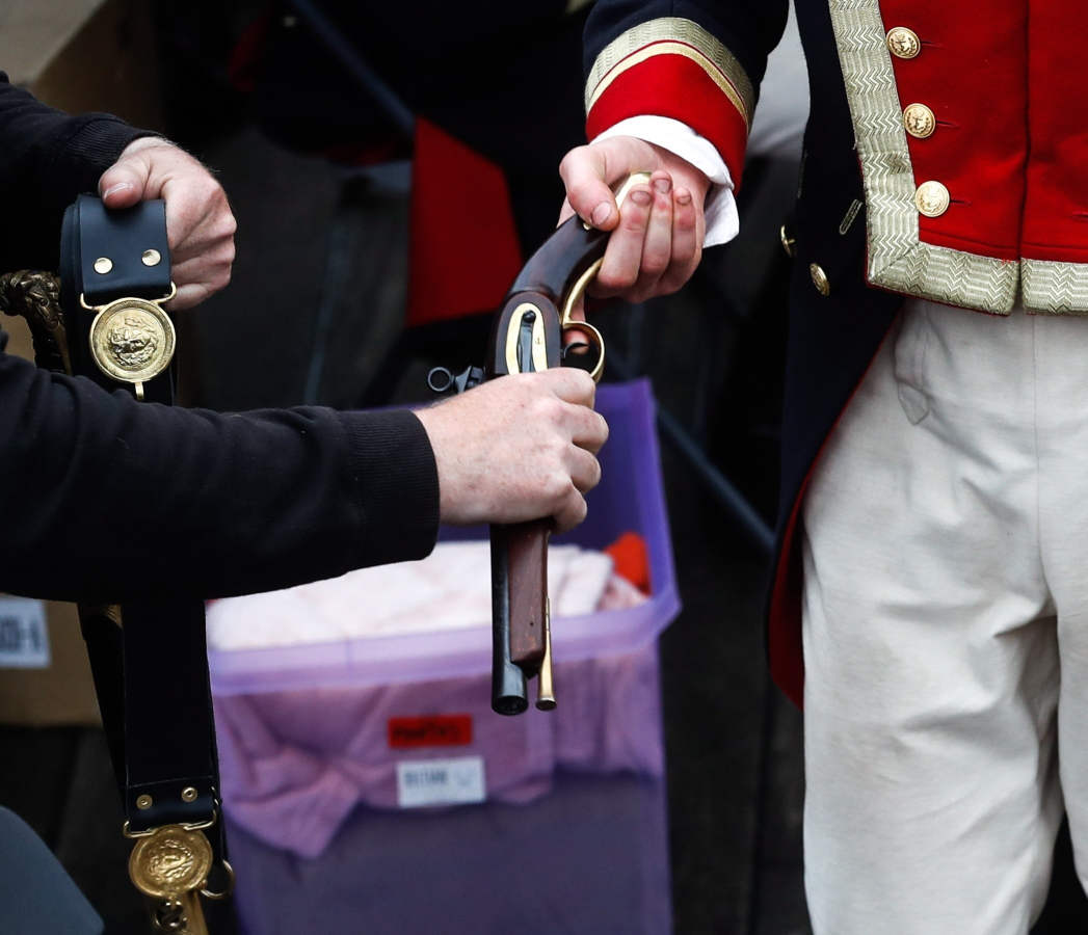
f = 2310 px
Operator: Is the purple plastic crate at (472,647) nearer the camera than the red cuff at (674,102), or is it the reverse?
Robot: red cuff
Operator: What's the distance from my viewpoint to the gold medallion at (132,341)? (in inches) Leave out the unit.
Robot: 58.5
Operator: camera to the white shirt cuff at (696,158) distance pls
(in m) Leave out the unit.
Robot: 1.610
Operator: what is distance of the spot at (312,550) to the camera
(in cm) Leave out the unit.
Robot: 144.5
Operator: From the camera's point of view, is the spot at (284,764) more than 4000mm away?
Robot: no
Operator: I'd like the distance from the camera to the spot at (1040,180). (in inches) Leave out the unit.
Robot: 58.0
